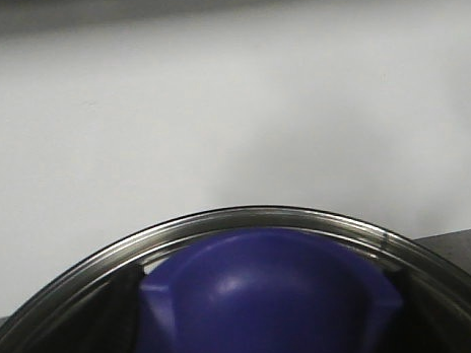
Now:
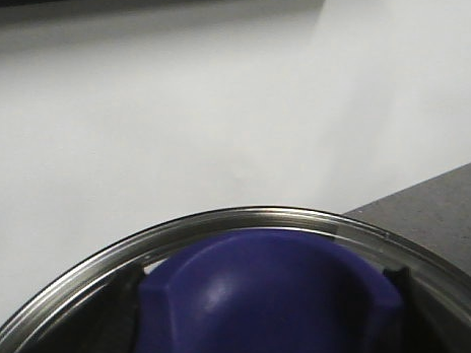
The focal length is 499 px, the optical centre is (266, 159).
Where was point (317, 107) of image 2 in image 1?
out of view
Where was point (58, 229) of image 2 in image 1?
[371, 161]
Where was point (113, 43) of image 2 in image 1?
out of view
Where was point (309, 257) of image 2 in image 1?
moved
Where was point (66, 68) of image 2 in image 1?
[420, 9]
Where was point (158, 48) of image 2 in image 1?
out of view
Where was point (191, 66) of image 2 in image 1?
out of view
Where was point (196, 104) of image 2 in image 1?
out of view
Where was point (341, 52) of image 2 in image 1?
out of view
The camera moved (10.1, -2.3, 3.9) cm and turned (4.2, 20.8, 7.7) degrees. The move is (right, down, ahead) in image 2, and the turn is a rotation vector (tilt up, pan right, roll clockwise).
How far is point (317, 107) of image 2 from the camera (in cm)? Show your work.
In image 1: out of view, so can't triangulate
Depth by eye ≈ 51.1 cm
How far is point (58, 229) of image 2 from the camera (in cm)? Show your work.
In image 1: (371, 161)
Lens distortion: small
Corrected for the turn = (371, 161) rotated by (-4.2, -20.8, -7.7) degrees = (190, 196)
Disparity in x = 190 - 58 = 132 px
Pixels from centre = 190 - 266 = -76 px
Depth = (focal length × move right - pixels from centre × move ahead) / disparity = (499 × 10.1 - (-76) × 3.9) / 132 = (5039.9 - (-296.4)) / 132 = 5336.3 / 132 = 40.4 cm
